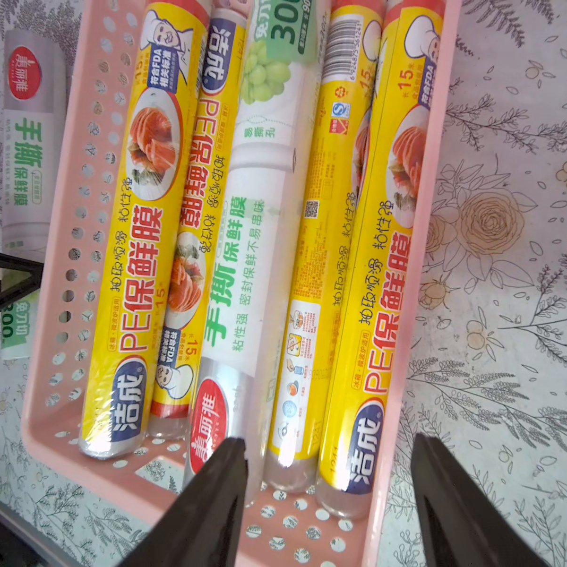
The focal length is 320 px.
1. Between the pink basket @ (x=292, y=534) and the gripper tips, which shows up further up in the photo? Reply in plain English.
The gripper tips are further up in the photo.
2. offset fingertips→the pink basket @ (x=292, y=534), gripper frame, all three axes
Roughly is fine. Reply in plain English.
For the jaws to reach the pink basket, they need to travel 2 cm left, 11 cm down and 4 cm forward.
